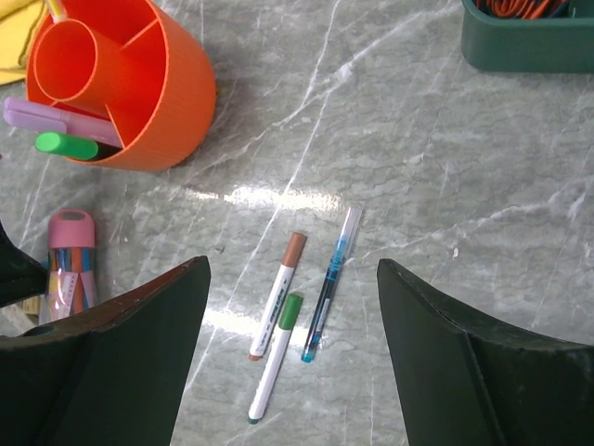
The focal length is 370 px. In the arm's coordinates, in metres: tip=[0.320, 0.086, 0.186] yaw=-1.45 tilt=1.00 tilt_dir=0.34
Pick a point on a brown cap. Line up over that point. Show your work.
Brown cap: at (298, 239)
Where the gripper would land: (364, 259)
Gap right in the image ≈ -0.057 m
Gap up in the image ≈ 0.017 m
Image right, in the arm's axes = (cos(yaw), sin(yaw)) = (cos(-1.45), sin(-1.45)) = (0.121, -0.993)
Image up, in the arm's axes = (-sin(yaw), cos(yaw)) = (0.993, 0.121)
Move = gap right × image right + gap up × image up = -0.057 × (0.121, -0.993) + 0.017 × (0.993, 0.121) = (0.010, 0.059) m
Goal = tip + move = (0.320, 0.086) + (0.010, 0.059) = (0.330, 0.145) m
Length of the move = √(0.010² + 0.059²) = 0.060 m
Lined up to begin with (within 0.02 m)? 0.060 ≥ 0.02, so no
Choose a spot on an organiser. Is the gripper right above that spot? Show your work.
Organiser: at (118, 62)
Where the gripper would land: (364, 259)
Gap right in the image ≈ -0.167 m
Gap up in the image ≈ 0.149 m
Image right, in the arm's axes = (cos(yaw), sin(yaw)) = (cos(-1.45), sin(-1.45)) = (0.121, -0.993)
Image up, in the arm's axes = (-sin(yaw), cos(yaw)) = (0.993, 0.121)
Move = gap right × image right + gap up × image up = -0.167 × (0.121, -0.993) + 0.149 × (0.993, 0.121) = (0.128, 0.184) m
Goal = tip + move = (0.320, 0.086) + (0.128, 0.184) = (0.448, 0.270) m
Length of the move = √(0.128² + 0.184²) = 0.224 m
Lined up (within 0.02 m)? 0.224 ≥ 0.02, so no
